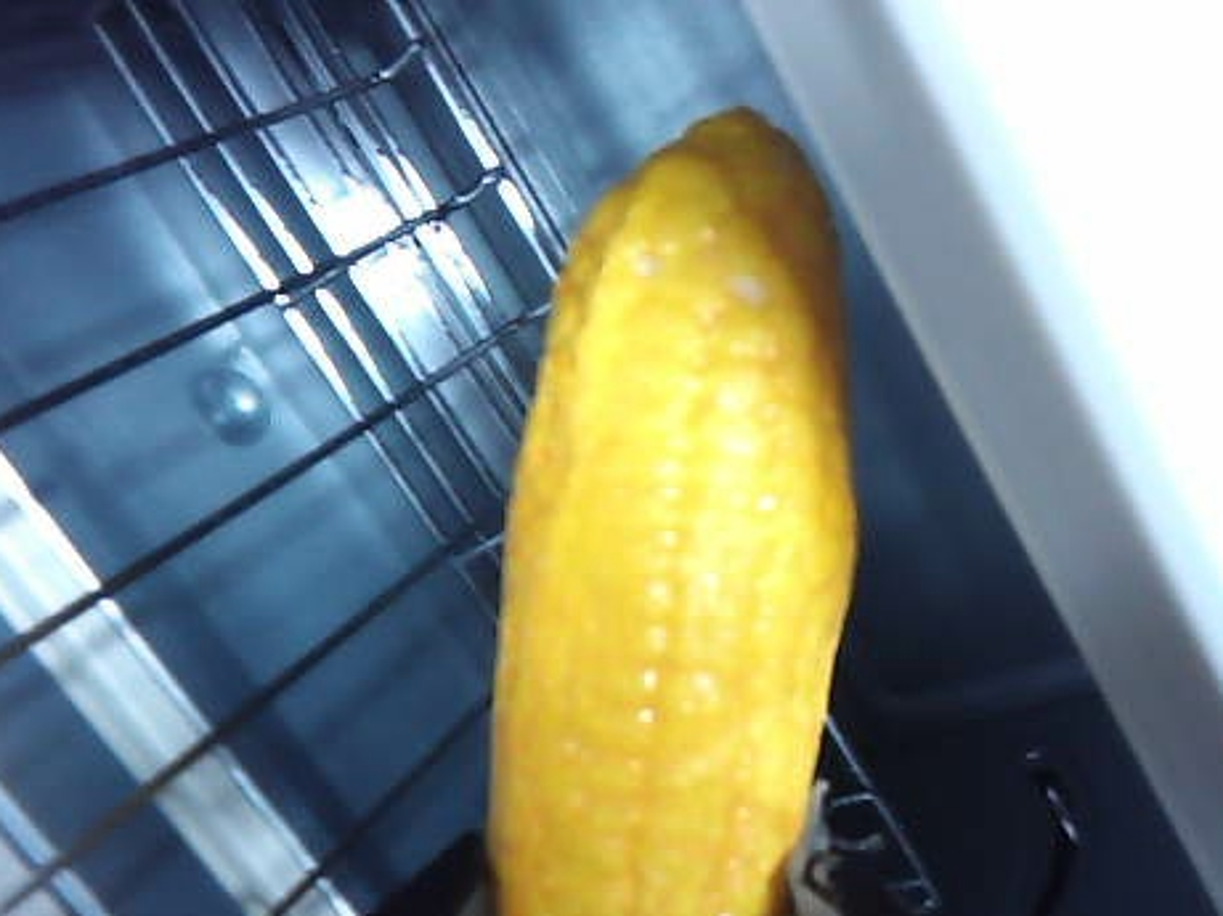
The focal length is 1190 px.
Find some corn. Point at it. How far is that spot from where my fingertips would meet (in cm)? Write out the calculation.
Where the fingertips would meet: at (643, 864), depth ≈ 13.4 cm
Corn: at (680, 537), depth ≈ 10.6 cm
Forward = object depth - fingertip depth = 10.6 - 13.4 = -2.8 cm
Right of the fingertips ≈ 0.3 cm
Down from the fingertips ≈ -3.4 cm
Straight-line distance = √(forward² + right² + down²) = √((-2.8)² + 0.3² + (-3.4)²) = 4.4 cm
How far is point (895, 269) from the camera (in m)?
0.099
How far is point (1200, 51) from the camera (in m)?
0.102
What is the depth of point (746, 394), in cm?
10.6
